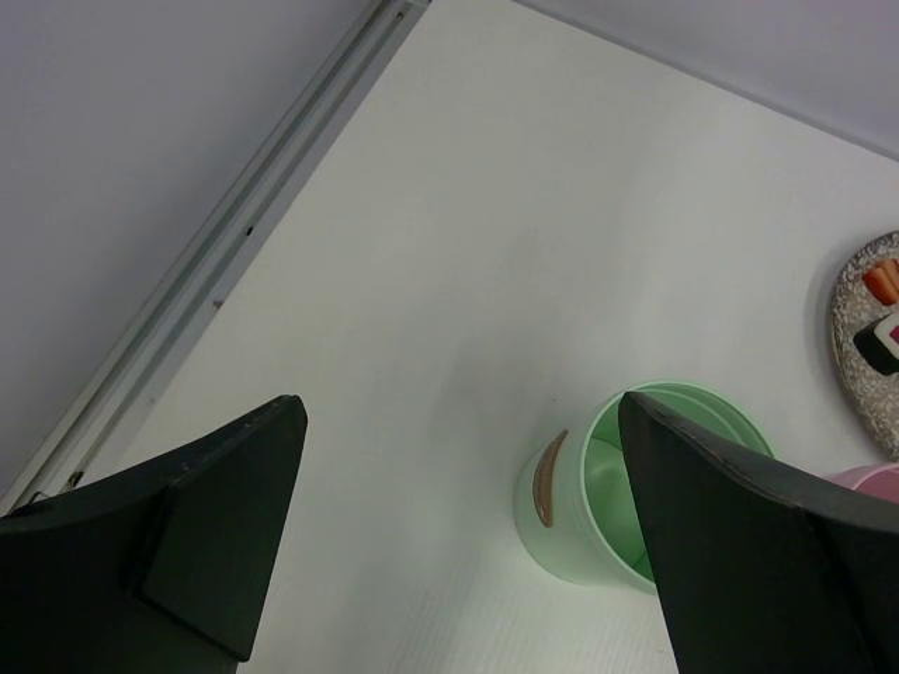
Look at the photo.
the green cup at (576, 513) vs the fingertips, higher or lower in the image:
lower
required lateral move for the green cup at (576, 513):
right
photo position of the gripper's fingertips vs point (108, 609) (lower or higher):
higher
